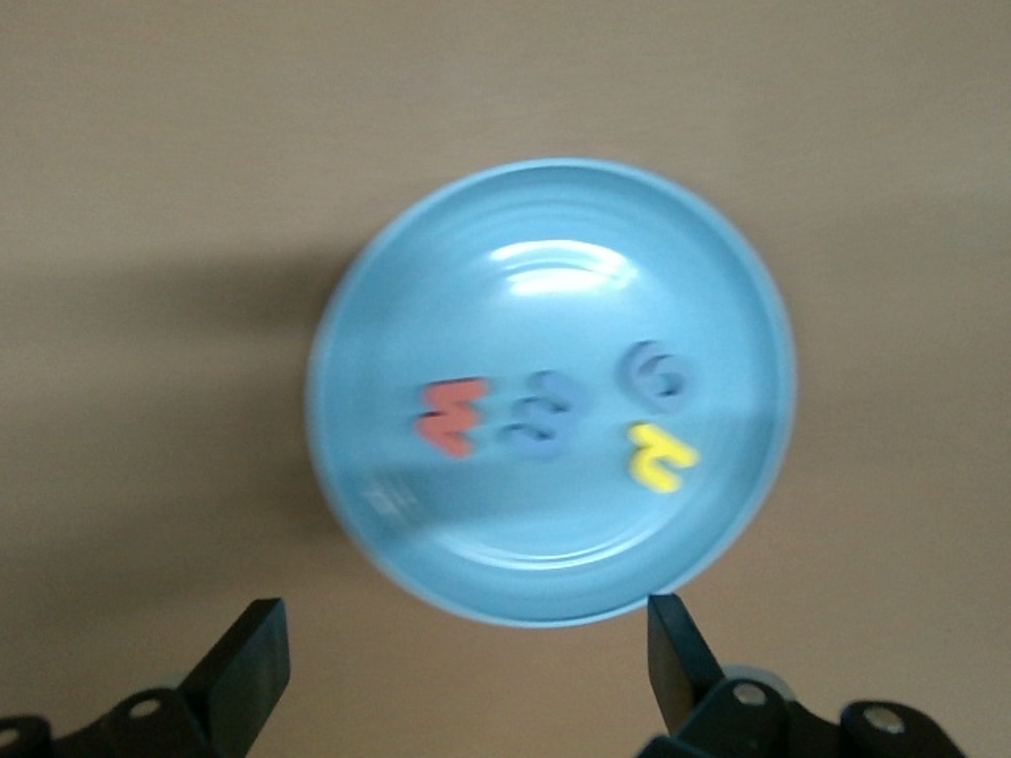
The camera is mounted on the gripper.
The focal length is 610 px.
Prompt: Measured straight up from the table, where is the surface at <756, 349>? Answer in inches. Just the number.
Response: 0.7

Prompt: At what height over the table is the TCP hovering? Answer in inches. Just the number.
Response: 4.5

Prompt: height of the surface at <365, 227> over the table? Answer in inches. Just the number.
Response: 0.0

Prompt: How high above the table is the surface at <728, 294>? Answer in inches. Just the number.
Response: 0.6

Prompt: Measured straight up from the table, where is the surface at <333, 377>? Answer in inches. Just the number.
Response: 0.8

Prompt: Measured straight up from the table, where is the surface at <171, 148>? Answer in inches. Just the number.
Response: 0.0

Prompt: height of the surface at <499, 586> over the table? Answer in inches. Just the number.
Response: 0.7

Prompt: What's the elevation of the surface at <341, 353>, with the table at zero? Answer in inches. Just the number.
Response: 0.8

